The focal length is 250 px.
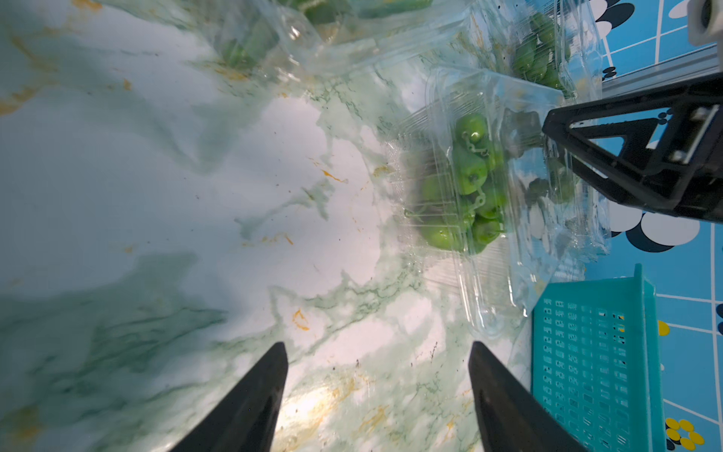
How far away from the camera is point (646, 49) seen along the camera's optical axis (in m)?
0.514

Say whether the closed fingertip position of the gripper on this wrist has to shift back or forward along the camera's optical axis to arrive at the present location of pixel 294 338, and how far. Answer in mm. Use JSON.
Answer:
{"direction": "forward", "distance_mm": 33}

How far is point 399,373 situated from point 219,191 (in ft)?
0.514

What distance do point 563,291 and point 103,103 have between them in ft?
1.367

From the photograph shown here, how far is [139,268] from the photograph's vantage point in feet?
0.301

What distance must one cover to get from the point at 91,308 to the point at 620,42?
2.594ft

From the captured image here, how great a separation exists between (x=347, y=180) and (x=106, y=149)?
0.334ft

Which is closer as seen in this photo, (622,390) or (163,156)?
(163,156)

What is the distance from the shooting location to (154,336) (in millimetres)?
94

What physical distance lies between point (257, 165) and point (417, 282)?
0.444ft

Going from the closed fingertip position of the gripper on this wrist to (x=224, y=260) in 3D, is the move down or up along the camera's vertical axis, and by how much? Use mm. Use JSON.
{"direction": "up", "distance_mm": 31}

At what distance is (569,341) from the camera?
29.4 cm

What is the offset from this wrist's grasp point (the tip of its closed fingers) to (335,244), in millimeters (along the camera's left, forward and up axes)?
(22, 51, 33)

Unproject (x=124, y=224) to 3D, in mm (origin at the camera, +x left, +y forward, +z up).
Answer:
(89, 90, -4)

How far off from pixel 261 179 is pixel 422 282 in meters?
0.136

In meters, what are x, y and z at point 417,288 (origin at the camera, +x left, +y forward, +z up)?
(-0.034, 0.193, -0.054)

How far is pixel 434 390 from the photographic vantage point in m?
0.199

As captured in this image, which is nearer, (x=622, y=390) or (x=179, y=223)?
(x=179, y=223)

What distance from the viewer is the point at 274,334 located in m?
0.122

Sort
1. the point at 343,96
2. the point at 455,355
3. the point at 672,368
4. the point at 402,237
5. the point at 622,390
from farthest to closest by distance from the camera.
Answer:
the point at 672,368, the point at 622,390, the point at 455,355, the point at 402,237, the point at 343,96

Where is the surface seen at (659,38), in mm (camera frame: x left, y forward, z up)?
(-555, 487, 315)

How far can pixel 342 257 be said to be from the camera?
15.0 cm

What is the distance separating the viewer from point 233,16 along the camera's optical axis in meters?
0.116

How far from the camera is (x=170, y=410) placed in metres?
0.096

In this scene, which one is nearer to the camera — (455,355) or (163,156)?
(163,156)

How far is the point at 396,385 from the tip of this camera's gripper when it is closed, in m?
0.100

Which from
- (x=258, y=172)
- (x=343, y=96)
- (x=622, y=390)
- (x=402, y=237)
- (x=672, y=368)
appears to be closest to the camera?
(x=258, y=172)
